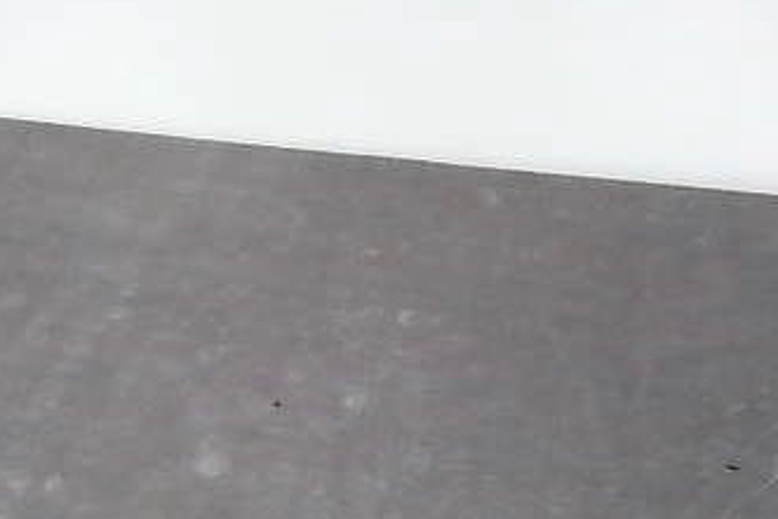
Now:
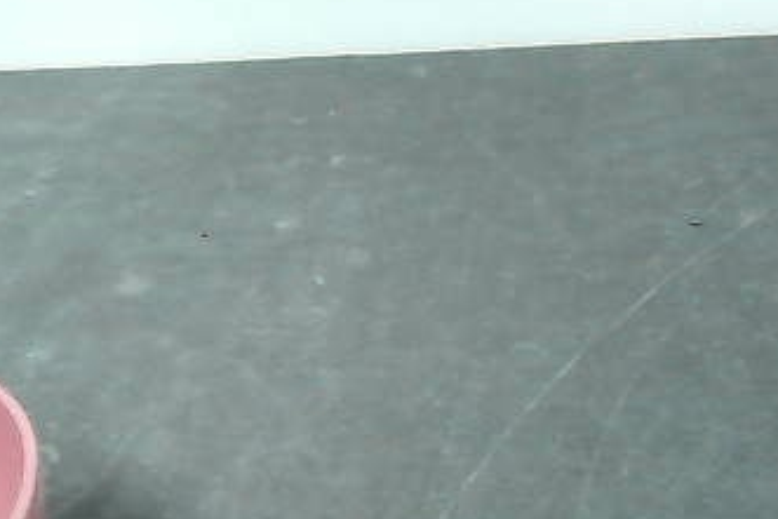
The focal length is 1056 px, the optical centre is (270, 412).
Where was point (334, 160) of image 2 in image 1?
[403, 317]
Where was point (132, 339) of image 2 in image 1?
out of view
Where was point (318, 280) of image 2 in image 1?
[382, 485]
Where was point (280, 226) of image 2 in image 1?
[350, 404]
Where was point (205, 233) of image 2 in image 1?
[278, 403]
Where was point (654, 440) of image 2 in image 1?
out of view
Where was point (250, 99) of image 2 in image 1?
[325, 212]
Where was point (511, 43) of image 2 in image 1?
[582, 169]
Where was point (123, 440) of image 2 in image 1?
out of view
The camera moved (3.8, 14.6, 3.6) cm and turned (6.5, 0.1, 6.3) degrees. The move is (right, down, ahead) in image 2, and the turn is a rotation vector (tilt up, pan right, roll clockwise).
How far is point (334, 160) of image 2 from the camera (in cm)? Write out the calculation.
Match in image 1: (403, 317)
Lens distortion: small
Corrected for the turn = (403, 317) rotated by (-6.5, -0.1, -6.3) degrees = (396, 423)
Disparity in y = 423 − 160 = 263 px
Pixels from centre = 423 − 412 = 11 px
Depth = (focal length × move down − pixels from centre × move ahead) ÷ disparity = (1056 × 14.6 − 11 × 3.6) ÷ 263 = (15417.6 − 39.6) ÷ 263 = 15378 ÷ 263 = 58.5 cm
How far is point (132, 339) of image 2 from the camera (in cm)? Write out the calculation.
Match in image 1: out of view, so can't triangulate
Estimated depth ≈ 43.9 cm
